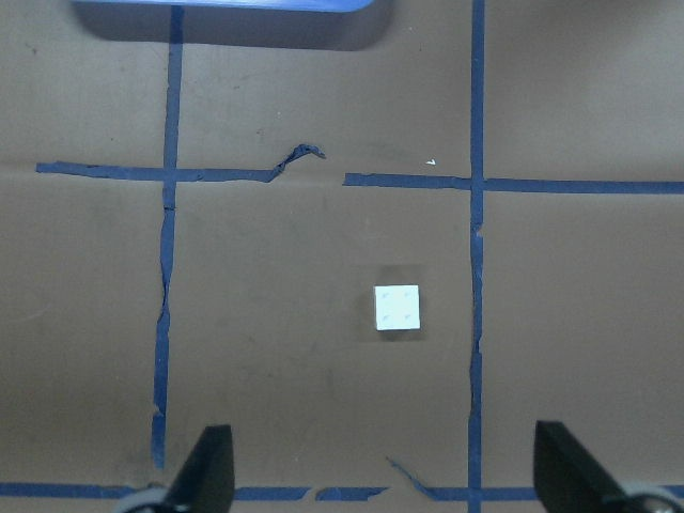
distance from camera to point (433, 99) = 389 mm.
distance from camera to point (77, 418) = 366 mm.
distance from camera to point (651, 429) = 379 mm.
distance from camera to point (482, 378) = 377 mm.
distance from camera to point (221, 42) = 385 mm.
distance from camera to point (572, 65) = 394 mm.
